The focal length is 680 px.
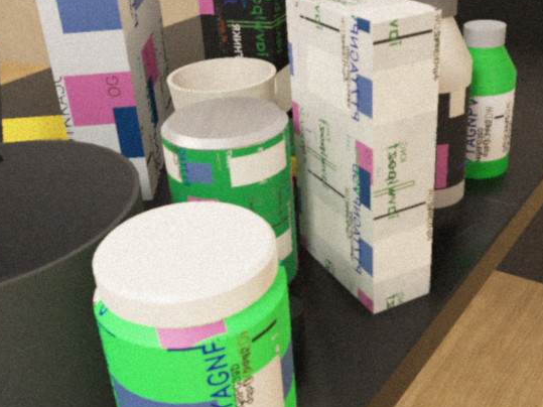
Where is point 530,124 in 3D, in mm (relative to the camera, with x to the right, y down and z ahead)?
(237, -72, 624)

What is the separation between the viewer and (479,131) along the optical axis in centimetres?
52.0

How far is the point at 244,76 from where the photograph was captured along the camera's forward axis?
52.8 centimetres

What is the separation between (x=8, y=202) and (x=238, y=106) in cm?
16.3

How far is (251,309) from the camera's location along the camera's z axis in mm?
259

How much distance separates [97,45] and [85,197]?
12.2 cm

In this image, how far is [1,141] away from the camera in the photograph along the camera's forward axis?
0.44 m

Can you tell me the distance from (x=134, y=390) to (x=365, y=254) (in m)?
0.17

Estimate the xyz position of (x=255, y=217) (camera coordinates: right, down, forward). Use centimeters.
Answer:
(-0.7, 0.6, 28.8)

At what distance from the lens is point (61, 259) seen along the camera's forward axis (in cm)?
29.8

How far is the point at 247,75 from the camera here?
1.728 feet

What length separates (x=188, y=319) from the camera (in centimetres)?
24.7

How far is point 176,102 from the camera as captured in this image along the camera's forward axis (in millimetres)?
483

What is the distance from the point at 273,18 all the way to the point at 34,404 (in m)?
0.38
